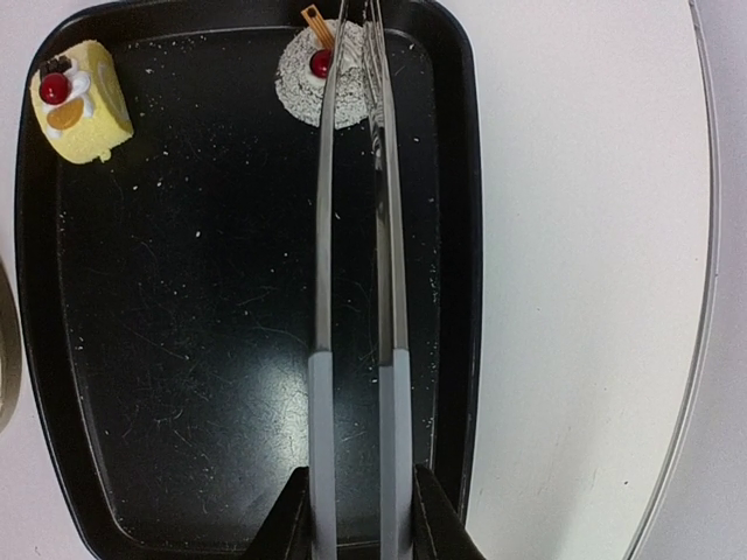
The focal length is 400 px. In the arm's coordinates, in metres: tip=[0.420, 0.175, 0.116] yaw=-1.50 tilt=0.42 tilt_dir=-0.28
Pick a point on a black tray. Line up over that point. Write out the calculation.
Black tray: at (167, 253)
Where the gripper would land: (329, 365)
Offset right in the picture ≈ -0.084 m
Offset up in the picture ≈ 0.061 m
Picture right, in the arm's axes = (cos(yaw), sin(yaw)) = (cos(-1.50), sin(-1.50)) = (0.071, -0.997)
Picture up, in the arm's axes = (-sin(yaw), cos(yaw)) = (0.997, 0.071)
Move = offset right × picture right + offset up × picture up = -0.084 × (0.071, -0.997) + 0.061 × (0.997, 0.071) = (0.055, 0.088) m
Target = tip + move = (0.420, 0.175) + (0.055, 0.088) = (0.475, 0.263) m
Length of the move = √(0.055² + 0.088²) = 0.104 m
Lined up before the move (within 0.02 m)? 0.104 ≥ 0.02, so no
